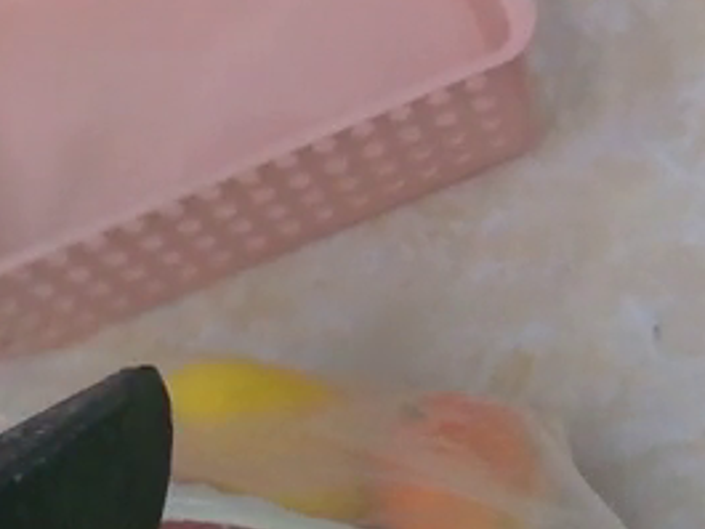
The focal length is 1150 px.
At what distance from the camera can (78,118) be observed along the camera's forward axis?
0.546m

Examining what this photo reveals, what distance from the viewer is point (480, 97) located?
0.419 m

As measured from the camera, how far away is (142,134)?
0.533 meters

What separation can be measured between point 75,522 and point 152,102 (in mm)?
430

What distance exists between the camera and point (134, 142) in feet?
1.747

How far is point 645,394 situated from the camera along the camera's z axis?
0.425m

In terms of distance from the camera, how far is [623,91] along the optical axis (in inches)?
18.80

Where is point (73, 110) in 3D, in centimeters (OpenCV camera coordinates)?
(-12.3, -7.0, 54.8)

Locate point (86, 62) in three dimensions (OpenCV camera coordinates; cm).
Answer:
(-12.0, -9.4, 55.6)

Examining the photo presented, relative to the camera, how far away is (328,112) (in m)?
0.511

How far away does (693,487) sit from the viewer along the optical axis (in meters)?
0.407

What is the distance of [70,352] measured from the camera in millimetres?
500

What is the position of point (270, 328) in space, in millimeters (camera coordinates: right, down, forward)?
(-31, 26, 479)

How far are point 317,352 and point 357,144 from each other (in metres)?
0.091
